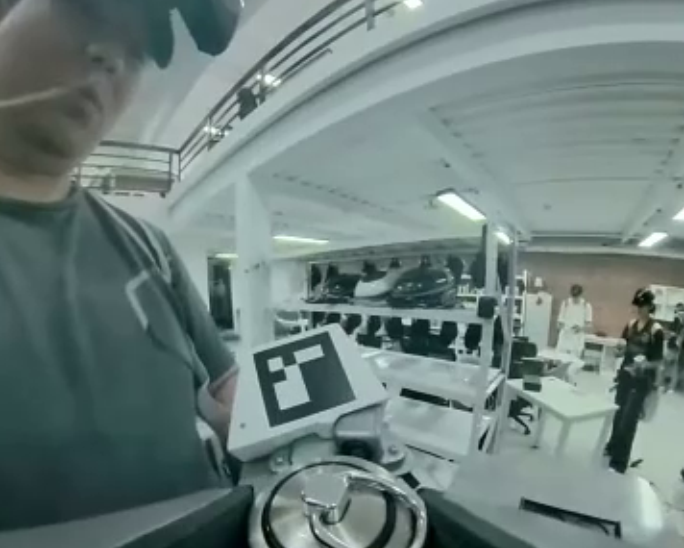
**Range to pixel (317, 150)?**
Pixel (317, 150) sits about 2.37 metres away.

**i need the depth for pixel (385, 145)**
Roughly 2.81 metres from the viewpoint.

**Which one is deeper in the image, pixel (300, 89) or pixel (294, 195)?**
Pixel (294, 195) lies farther out.

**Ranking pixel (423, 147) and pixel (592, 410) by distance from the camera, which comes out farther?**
Pixel (423, 147) lies farther out.

